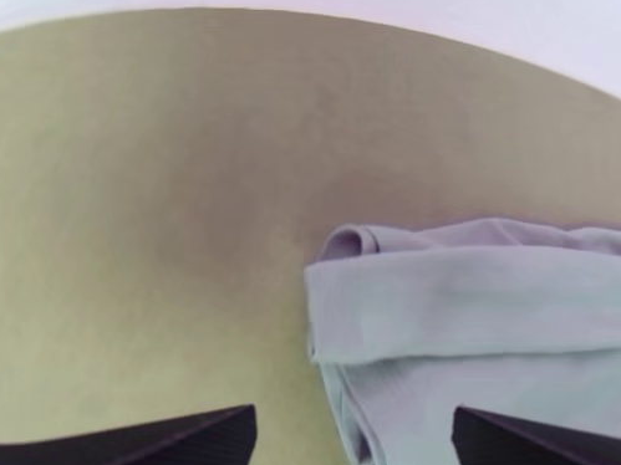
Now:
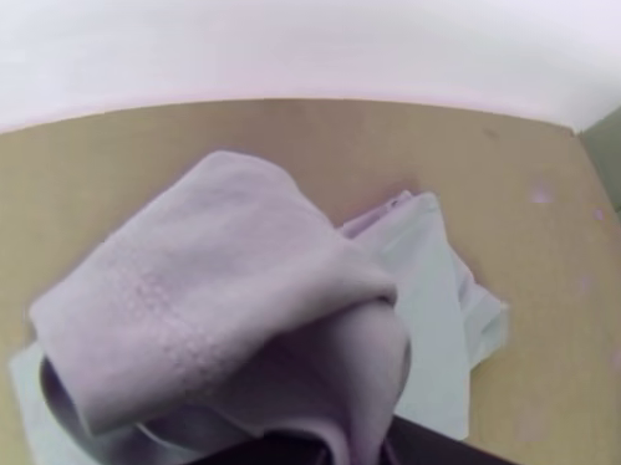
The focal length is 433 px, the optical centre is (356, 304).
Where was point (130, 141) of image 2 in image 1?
[506, 83]
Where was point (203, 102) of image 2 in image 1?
[548, 67]
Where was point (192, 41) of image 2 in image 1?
[571, 7]
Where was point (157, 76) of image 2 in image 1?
[524, 25]
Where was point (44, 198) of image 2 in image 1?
[437, 114]
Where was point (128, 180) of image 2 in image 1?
[517, 126]
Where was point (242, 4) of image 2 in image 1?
out of view
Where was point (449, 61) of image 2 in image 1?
out of view
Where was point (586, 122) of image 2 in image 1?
out of view
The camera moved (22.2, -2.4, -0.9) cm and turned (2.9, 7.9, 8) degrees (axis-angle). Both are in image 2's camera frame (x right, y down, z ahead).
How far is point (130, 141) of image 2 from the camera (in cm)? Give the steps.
In image 1: (506, 83)
Lens distortion: too large to triangulate
Estimated depth ≈ 28.6 cm
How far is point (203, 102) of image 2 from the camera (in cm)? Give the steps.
In image 1: (548, 67)
Lens distortion: too large to triangulate
Estimated depth ≈ 32.8 cm
